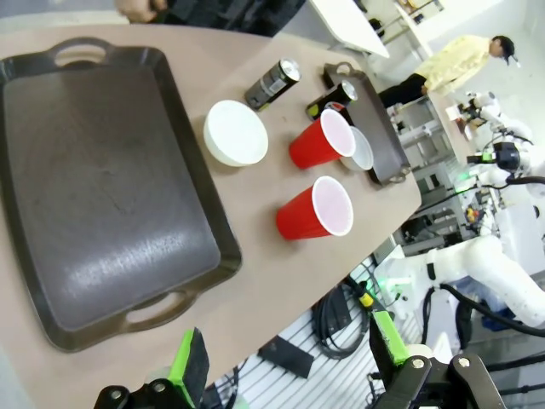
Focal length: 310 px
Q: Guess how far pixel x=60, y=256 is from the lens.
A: approx. 308 mm
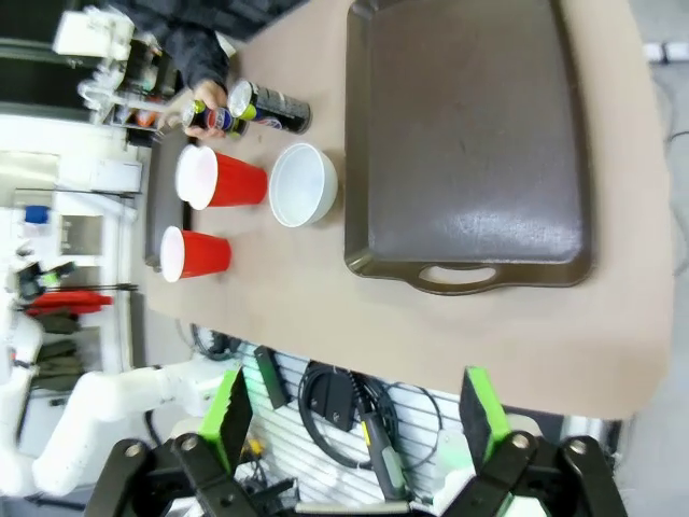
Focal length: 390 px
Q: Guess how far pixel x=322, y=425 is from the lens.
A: approx. 754 mm
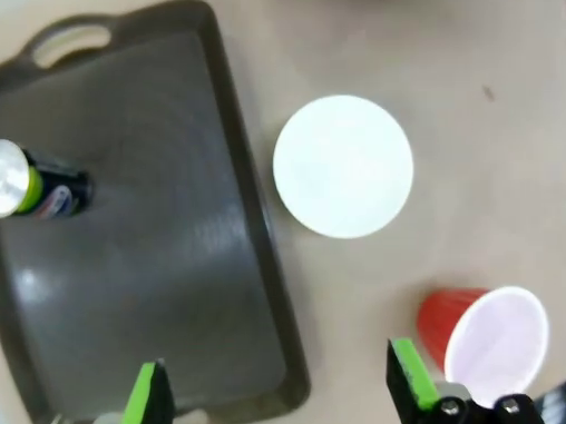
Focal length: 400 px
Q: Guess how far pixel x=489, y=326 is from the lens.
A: approx. 286 mm
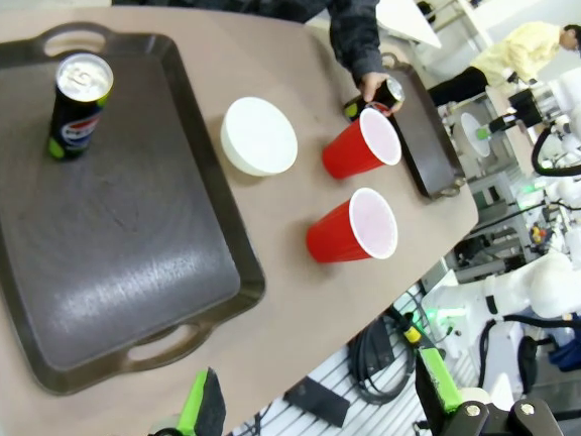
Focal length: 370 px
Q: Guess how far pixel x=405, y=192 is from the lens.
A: approx. 846 mm
